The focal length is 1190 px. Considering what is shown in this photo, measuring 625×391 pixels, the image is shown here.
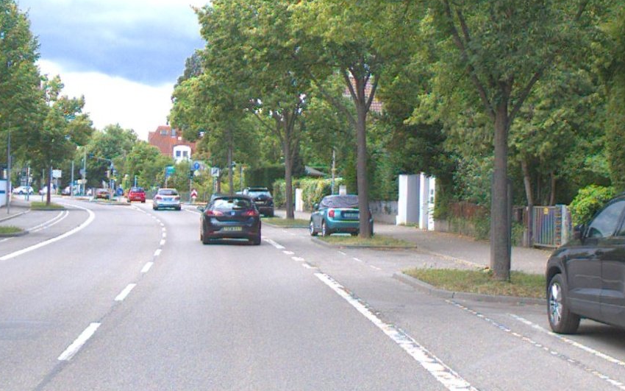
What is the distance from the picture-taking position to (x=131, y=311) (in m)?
15.1

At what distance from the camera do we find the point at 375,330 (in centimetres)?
1349

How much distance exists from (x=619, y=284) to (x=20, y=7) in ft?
103

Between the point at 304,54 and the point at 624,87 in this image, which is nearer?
the point at 624,87

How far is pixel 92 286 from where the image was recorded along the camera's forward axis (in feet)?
61.9

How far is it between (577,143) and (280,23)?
9105mm

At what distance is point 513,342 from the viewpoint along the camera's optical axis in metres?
12.7

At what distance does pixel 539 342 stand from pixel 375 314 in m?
3.10

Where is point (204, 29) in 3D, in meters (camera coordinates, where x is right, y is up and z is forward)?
(-3.31, 4.87, 36.34)

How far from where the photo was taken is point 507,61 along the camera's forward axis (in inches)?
669

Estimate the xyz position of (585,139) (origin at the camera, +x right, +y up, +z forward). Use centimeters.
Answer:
(717, 141, 3154)

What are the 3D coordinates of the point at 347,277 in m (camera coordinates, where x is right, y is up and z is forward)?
(0.63, -1.44, 22.00)

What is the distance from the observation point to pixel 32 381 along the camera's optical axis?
9.60 m

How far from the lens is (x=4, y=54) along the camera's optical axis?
127 ft

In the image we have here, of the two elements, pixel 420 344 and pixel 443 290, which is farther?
pixel 443 290

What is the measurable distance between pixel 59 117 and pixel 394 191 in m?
34.5

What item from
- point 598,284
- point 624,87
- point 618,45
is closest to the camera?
point 598,284

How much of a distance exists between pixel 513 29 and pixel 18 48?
2537 cm

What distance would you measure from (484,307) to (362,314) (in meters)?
1.93

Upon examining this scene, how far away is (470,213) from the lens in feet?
131

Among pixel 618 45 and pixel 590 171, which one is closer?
pixel 618 45

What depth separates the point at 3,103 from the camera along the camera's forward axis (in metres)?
38.9

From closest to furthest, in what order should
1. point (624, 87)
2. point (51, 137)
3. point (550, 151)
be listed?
point (624, 87), point (550, 151), point (51, 137)
